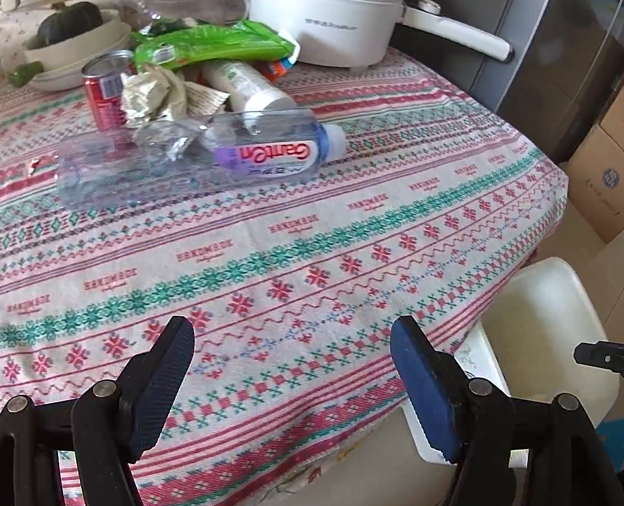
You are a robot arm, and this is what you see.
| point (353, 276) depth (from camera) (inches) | 9.5 |
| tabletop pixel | (304, 249) |
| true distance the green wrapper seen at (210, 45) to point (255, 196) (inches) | 7.6 |
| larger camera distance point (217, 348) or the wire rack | Not in view. |
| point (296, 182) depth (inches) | 11.2 |
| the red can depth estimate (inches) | 8.4 |
